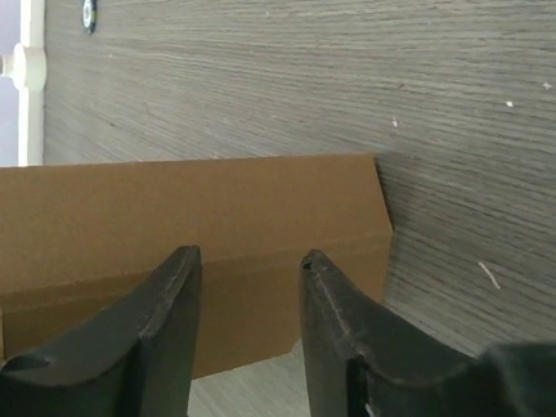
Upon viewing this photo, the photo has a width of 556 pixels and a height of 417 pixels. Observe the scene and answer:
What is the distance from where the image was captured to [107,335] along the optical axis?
3.39 inches

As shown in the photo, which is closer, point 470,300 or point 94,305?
point 94,305

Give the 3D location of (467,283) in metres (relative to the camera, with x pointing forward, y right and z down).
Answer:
(0.176, 0.059, 0.023)

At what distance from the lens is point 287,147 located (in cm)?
25.2

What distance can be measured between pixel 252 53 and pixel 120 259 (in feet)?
0.518

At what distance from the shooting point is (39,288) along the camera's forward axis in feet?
0.443

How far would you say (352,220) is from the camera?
0.189m

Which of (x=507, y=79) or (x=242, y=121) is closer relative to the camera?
(x=507, y=79)

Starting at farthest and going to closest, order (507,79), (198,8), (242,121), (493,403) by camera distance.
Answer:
1. (198,8)
2. (242,121)
3. (507,79)
4. (493,403)

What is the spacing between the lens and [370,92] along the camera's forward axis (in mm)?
206

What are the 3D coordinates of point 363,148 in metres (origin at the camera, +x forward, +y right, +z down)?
(0.211, 0.032, -0.023)

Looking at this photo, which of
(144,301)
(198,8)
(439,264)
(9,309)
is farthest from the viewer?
(198,8)

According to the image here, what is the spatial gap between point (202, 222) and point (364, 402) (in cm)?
10.6

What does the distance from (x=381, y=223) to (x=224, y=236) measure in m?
0.062

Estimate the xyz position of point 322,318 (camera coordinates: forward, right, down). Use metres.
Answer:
(0.100, 0.008, 0.019)

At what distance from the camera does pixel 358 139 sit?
213mm

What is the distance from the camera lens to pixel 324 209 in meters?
0.185

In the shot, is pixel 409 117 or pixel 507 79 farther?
pixel 409 117

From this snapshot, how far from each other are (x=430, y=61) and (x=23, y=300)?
0.141m

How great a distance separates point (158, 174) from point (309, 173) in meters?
0.052

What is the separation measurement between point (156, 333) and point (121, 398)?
2.1 cm

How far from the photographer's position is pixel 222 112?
0.301 m

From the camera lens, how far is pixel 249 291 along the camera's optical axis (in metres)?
0.169
